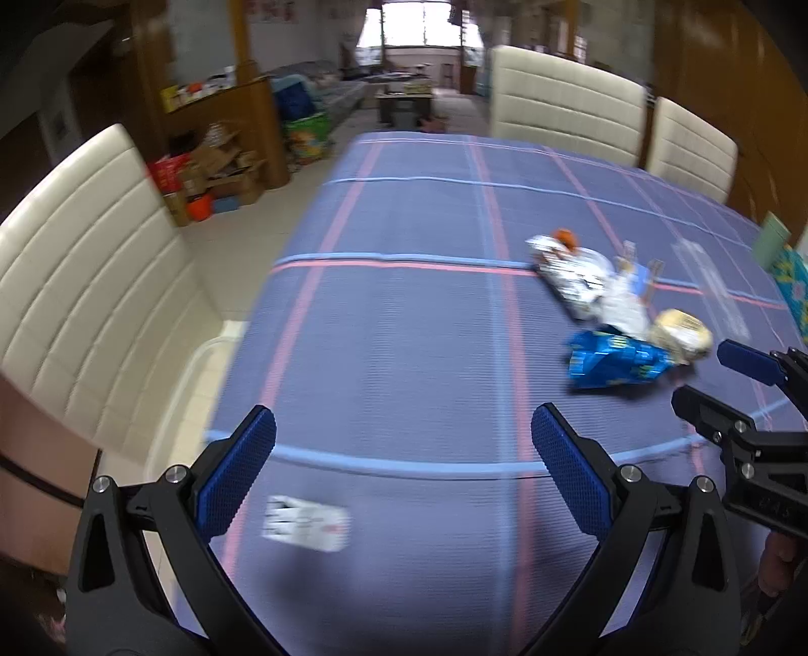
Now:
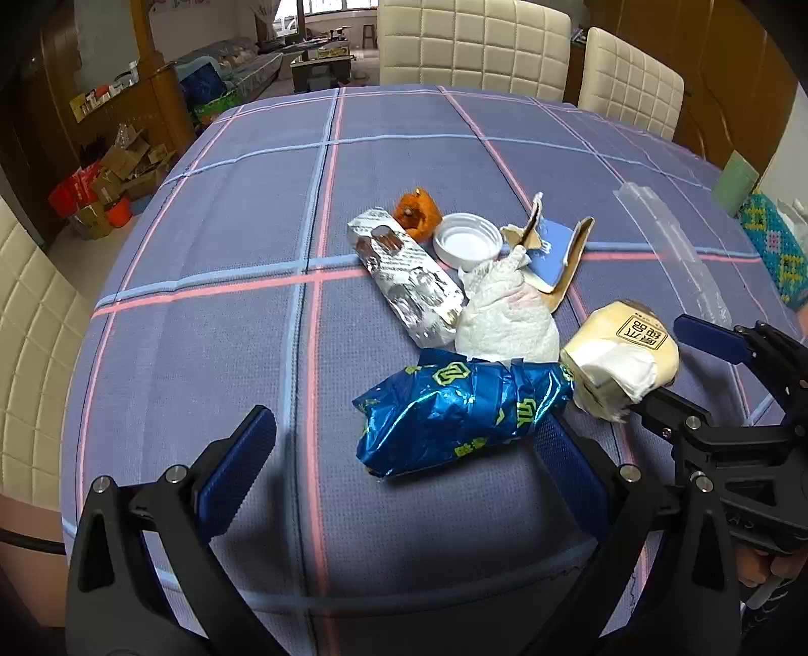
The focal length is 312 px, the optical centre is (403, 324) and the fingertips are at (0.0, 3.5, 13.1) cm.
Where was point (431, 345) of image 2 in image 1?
[585, 316]
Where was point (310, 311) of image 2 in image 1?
[502, 291]
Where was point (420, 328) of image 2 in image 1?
[582, 304]
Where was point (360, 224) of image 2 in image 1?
[537, 243]
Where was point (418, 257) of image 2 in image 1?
[578, 266]
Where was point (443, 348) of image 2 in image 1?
[592, 319]
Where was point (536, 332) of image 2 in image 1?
[643, 316]
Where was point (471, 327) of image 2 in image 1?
[612, 307]
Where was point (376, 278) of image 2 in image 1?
[547, 275]
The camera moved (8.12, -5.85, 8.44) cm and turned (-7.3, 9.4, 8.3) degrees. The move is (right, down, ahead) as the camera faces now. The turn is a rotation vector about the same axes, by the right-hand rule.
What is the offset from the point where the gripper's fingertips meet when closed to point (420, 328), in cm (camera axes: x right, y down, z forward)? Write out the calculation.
Same point in image 1: (582, 304)
Lens distortion: too large to triangulate
Estimated depth ≈ 12.8 cm
Right of the camera = (x - centre x) * depth / focal length = (420 - 403) * 12.8 / 312 = 0.7 cm
Down from the camera = (y - centre y) * depth / focal length = (328 - 324) * 12.8 / 312 = 0.2 cm
From the fingertips = (right, down, depth) - fingertips = (0.7, 0.2, 12.8) - (0.0, 3.5, 13.1) = (0.7, -3.3, -0.3) cm
Between the fingers? no
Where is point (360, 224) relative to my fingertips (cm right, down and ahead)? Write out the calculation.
Same point in image 1: (537, 243)
Lens distortion: too large to triangulate
Estimated depth ≈ 15.2 cm
Right of the camera ≈ -2.2 cm
Down from the camera ≈ -5.1 cm
From the fingertips = (right, down, depth) - fingertips = (-2.2, -5.1, 15.2) - (0.0, 3.5, 13.1) = (-2.2, -8.6, 2.1) cm
Between the fingers? no
